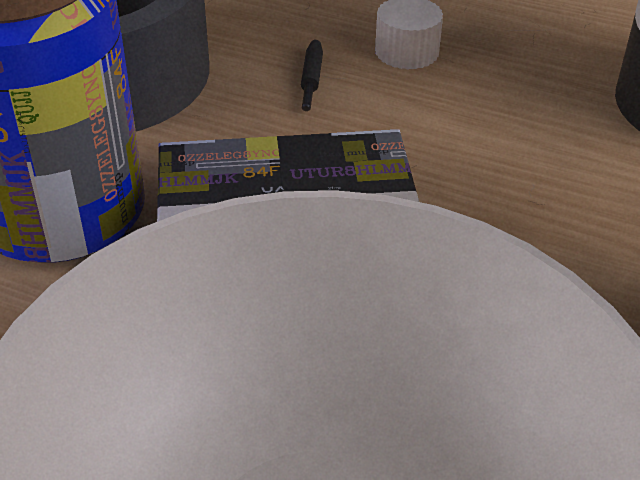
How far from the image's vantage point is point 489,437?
0.955ft

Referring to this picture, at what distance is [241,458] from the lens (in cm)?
29.6

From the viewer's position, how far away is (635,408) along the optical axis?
25.5cm

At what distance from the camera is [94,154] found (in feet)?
1.09

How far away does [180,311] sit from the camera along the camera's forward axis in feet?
0.98

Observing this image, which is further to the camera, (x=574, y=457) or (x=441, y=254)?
(x=441, y=254)

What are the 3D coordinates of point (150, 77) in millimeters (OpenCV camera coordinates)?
(-70, -67, 409)

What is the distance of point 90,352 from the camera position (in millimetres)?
281

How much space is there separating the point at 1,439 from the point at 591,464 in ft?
0.51

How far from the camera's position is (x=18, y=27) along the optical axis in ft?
0.97

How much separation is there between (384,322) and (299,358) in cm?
2.9

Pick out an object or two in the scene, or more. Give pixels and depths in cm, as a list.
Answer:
- cap (408, 33): 44.6 cm

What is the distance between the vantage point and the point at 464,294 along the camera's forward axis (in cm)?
29.8

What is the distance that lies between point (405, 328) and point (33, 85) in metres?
0.14

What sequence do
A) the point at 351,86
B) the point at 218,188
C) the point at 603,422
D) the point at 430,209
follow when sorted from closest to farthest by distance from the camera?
1. the point at 603,422
2. the point at 430,209
3. the point at 218,188
4. the point at 351,86

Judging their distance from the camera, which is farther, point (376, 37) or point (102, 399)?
point (376, 37)

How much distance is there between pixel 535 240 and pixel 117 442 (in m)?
0.18

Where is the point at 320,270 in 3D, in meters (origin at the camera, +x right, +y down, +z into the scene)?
(0.000, 0.010, 0.308)
